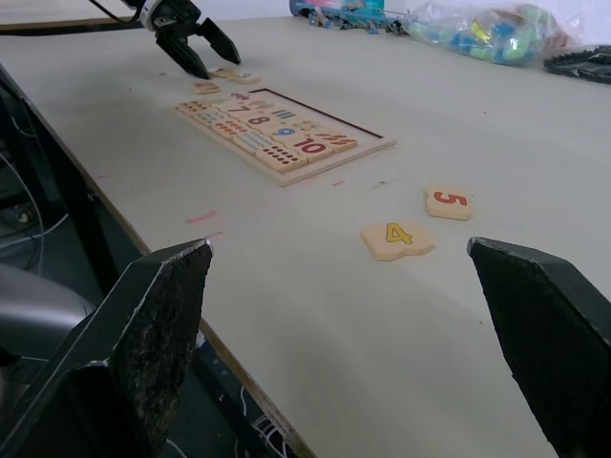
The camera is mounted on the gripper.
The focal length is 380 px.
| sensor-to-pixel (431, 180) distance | 275 millimeters |
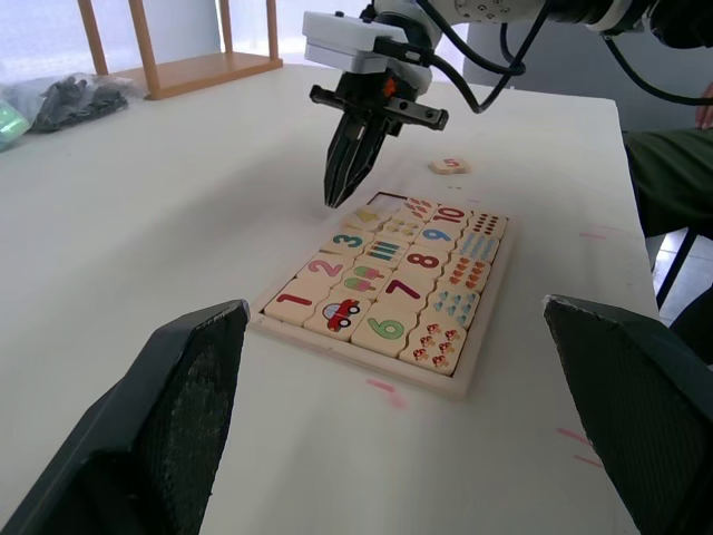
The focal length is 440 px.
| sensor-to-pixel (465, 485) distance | 170 millimeters |
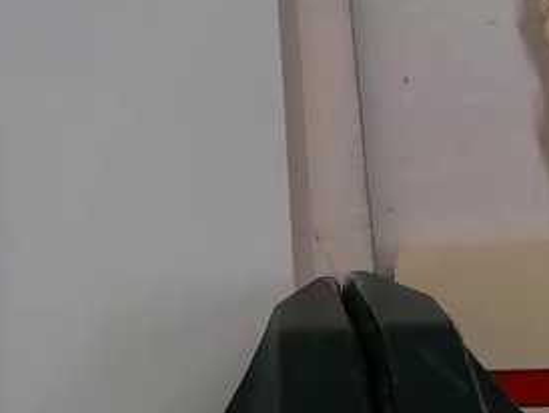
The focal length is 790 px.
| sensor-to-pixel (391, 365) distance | 75 millimeters |
